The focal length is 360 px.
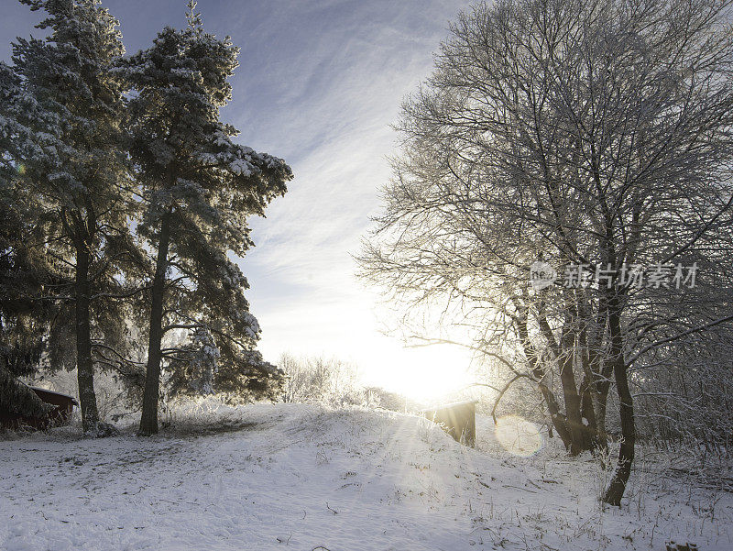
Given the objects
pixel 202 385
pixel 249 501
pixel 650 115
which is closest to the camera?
pixel 650 115

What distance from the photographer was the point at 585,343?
647 cm

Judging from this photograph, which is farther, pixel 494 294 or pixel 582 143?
pixel 494 294

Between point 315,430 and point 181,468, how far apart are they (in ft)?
11.9

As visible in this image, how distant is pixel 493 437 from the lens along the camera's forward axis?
1623cm

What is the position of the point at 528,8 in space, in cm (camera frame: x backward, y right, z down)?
(-676, 302, -497)

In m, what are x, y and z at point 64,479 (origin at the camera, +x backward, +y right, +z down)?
(-6.73, -5.60, 3.78)

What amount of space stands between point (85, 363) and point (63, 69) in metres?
8.83

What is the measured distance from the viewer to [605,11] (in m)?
6.31

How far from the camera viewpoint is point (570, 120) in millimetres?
4852

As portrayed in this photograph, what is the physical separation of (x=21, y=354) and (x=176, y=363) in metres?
5.42

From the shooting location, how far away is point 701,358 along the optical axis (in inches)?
203

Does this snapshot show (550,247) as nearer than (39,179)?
Yes

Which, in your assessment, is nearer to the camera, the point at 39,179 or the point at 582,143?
the point at 582,143

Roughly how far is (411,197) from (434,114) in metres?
1.80

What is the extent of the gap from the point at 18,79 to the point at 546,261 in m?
14.3

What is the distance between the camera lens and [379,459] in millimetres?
7512

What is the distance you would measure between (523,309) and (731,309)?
8.34ft

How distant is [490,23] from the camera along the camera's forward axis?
23.0 ft

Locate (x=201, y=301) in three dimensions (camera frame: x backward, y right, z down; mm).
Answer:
(-12383, -5651, 877)

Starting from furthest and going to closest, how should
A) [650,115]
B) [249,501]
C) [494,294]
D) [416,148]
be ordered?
[416,148]
[494,294]
[249,501]
[650,115]

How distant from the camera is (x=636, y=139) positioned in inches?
195

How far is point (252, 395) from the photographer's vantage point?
12.2m
